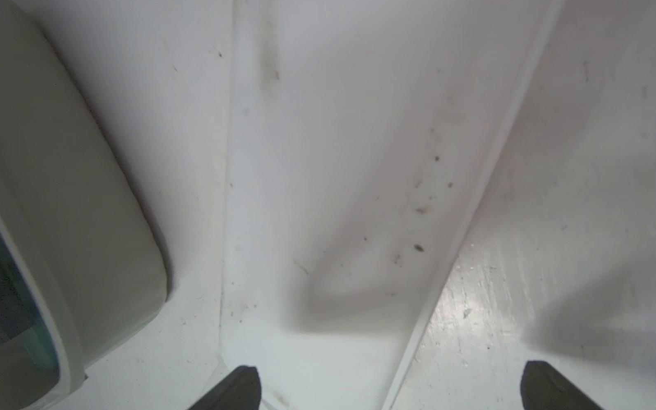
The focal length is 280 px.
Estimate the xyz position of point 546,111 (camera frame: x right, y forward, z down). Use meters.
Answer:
(0.068, 0.079, -0.028)

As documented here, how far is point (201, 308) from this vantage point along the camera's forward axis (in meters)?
0.207

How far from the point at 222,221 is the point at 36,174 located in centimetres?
9.1

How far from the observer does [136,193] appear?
0.693 ft

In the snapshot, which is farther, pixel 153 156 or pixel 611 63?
pixel 153 156

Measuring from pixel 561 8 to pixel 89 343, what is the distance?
25.4 cm

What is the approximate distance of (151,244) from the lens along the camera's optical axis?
203mm

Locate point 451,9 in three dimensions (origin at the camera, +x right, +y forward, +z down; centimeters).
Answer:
(3.8, 8.1, -5.6)

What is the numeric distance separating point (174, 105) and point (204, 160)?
0.108 feet

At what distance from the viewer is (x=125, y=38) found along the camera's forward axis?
0.571 ft

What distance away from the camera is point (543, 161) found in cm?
8.2

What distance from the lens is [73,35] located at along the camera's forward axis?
200 mm

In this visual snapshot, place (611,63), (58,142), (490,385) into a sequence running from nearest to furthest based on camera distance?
(611,63) → (490,385) → (58,142)

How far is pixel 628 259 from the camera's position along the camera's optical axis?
0.075 meters

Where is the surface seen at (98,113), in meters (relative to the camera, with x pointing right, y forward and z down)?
(-0.152, 0.210, -0.057)

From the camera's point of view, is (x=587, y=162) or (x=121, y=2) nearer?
(x=587, y=162)

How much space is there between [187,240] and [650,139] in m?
0.225

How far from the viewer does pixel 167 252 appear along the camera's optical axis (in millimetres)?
210

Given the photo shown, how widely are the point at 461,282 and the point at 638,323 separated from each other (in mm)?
55

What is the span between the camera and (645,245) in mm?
72

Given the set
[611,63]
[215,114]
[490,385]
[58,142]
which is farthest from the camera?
[58,142]

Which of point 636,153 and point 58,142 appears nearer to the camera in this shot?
point 636,153

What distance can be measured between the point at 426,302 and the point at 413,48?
0.298ft
